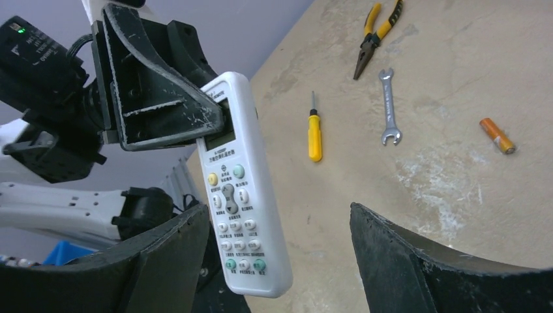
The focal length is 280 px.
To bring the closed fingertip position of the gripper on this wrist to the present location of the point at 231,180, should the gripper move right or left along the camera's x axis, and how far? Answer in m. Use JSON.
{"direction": "left", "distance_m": 0.027}

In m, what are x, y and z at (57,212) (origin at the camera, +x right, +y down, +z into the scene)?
(-0.319, 0.073, 0.397)

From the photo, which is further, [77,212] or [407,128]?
[77,212]

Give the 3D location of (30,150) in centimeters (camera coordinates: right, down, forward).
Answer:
(-24.7, -0.9, 27.6)

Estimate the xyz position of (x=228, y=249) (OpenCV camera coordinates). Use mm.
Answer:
(-32, 53, 170)

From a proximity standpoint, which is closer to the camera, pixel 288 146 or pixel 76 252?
pixel 288 146

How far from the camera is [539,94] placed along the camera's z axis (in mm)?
272

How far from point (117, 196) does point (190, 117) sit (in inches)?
13.22

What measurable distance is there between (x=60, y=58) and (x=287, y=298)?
33.7 centimetres

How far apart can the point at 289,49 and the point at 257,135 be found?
0.56 meters

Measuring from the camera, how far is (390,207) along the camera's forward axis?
1.034 feet

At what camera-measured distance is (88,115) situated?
0.25 metres

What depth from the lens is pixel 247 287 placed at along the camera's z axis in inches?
6.41

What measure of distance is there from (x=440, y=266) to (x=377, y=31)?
469 mm

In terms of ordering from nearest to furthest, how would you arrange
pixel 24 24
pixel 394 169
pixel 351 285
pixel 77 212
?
pixel 24 24 → pixel 351 285 → pixel 394 169 → pixel 77 212

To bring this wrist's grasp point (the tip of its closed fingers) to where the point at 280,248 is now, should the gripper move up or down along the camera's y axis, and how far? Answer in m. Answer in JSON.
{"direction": "down", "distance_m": 0.022}

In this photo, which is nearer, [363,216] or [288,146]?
[363,216]

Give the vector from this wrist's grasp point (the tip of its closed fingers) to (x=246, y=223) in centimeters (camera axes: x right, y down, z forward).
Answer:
(-1.8, 0.9, 0.9)

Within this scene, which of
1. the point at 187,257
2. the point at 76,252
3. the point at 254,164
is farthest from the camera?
the point at 76,252

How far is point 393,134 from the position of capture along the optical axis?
1.164 ft

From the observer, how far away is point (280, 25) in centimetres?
72.1

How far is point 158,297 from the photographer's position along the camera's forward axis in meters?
0.09

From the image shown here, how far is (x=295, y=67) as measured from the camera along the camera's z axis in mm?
602

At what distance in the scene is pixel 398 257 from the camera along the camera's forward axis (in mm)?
88

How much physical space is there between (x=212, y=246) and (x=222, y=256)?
323 mm

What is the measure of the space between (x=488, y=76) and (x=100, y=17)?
0.38 meters

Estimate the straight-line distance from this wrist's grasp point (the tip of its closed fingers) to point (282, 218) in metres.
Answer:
0.27
